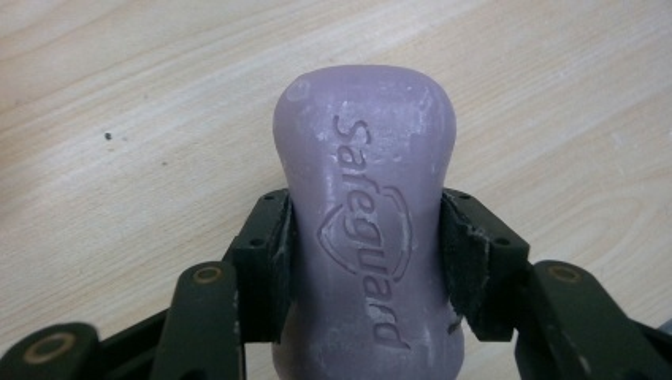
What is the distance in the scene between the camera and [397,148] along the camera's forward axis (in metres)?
0.082

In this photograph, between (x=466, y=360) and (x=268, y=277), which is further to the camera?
(x=466, y=360)

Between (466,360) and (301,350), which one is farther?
(466,360)

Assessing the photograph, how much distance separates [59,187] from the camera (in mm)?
141

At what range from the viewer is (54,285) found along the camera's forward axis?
0.139 metres

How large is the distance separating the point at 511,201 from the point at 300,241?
130 mm

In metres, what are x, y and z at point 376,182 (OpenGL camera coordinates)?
(0.010, 0.002, -0.082)

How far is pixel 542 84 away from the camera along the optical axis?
0.586 ft

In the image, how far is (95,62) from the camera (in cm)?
14.5

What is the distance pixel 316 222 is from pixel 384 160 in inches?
0.88

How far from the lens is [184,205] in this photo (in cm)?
14.9

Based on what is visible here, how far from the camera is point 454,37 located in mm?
172

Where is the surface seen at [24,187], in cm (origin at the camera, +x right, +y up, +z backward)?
(-12.7, 0.1, -13.9)

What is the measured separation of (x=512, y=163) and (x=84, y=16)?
20.7cm

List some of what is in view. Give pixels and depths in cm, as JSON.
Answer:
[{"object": "pale purple soap bar", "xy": [368, 214], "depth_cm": 8.2}]

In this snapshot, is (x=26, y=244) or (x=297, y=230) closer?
(x=297, y=230)

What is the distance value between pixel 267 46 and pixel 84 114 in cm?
8.2

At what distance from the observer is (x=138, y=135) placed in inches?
5.77
